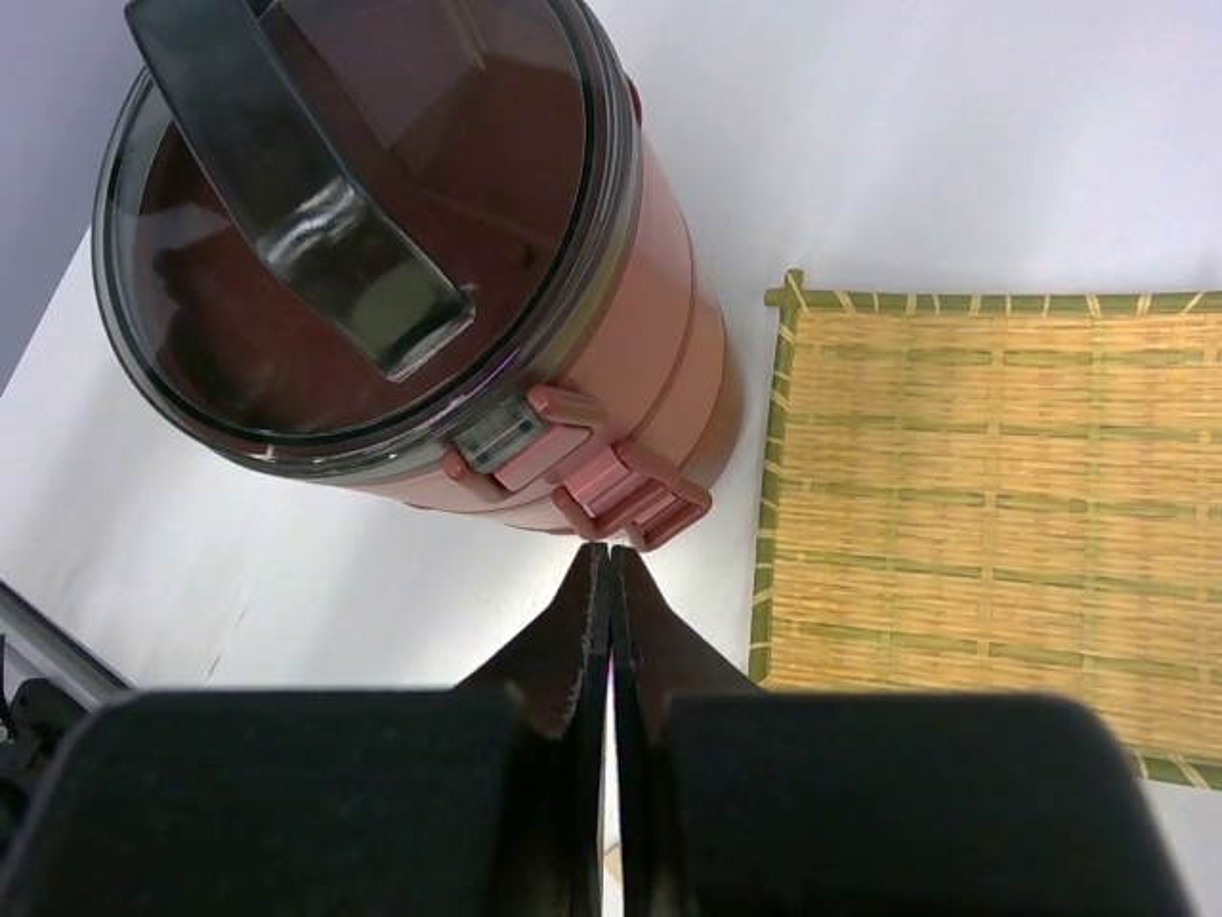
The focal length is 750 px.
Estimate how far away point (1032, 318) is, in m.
0.35
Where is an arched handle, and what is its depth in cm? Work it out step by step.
Location: (316, 228)
Edges: (231, 217), (329, 144)
Size in pixels = sqrt((329 - 231)**2 + (217 - 144)**2) = 122 px
Real size ~ 2.3 cm
Depth = focal length * real size / size in pixels = 750 * 2.3 / 122 = 14.1 cm
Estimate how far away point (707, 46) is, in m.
0.43
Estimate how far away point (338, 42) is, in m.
0.18
